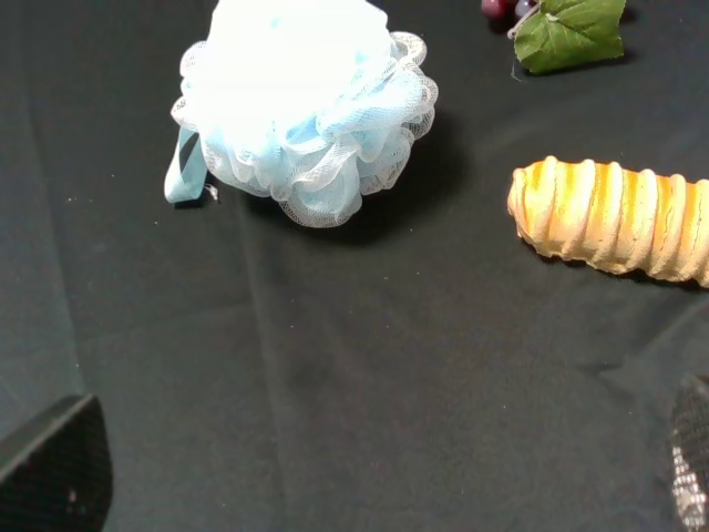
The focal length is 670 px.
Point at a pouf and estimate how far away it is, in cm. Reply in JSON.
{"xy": [305, 105], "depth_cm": 36.0}
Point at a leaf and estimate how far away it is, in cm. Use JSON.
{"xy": [571, 31], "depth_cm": 46.4}
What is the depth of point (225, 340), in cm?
39.3
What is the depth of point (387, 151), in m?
0.40
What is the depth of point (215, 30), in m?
0.38
